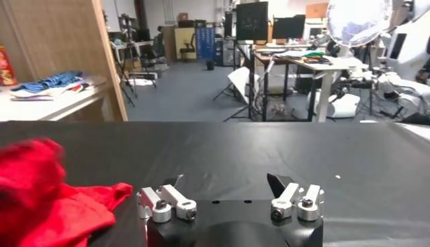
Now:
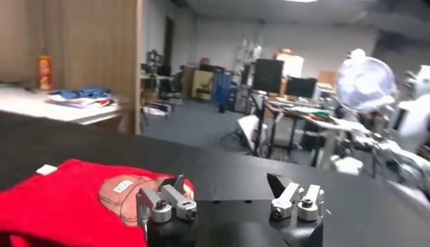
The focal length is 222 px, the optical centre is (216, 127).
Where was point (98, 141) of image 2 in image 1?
[75, 139]
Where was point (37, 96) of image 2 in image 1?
[2, 95]
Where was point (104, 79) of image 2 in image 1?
[75, 60]
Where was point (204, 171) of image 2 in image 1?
[196, 152]
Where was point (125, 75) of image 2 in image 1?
[97, 51]
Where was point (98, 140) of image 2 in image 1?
[75, 138]
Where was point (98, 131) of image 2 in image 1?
[74, 127]
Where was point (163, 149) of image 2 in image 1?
[149, 133]
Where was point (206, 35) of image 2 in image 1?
out of view
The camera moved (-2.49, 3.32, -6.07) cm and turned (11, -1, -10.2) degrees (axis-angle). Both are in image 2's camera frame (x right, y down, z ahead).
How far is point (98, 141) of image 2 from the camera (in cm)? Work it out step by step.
In image 1: (75, 139)
Lens distortion: small
Corrected for the turn = (75, 139) rotated by (-11, 1, 10.2) degrees = (74, 157)
Parallax in x = 74 - 98 = -24 px
Pixels from centre = 74 - 216 = -142 px
Depth = (focal length * move right - pixels from centre * move ahead) / parallax = (222 * (-2.49) - (-142) * (-6.07)) / (-24) = (-552.78 - 861.94) / (-24) = -1414.72 / (-24) = 58.9 cm
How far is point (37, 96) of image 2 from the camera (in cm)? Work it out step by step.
In image 1: (2, 95)
Lens distortion: small
Corrected for the turn = (2, 95) rotated by (-11, 1, 10.2) degrees = (19, 102)
Parallax in x = 19 - 37 = -18 px
Pixels from centre = 19 - 216 = -197 px
Depth = (focal length * move right - pixels from centre * move ahead) / parallax = (222 * (-2.49) - (-197) * (-6.07)) / (-18) = (-552.78 - 1195.79) / (-18) = -1748.57 / (-18) = 97.1 cm
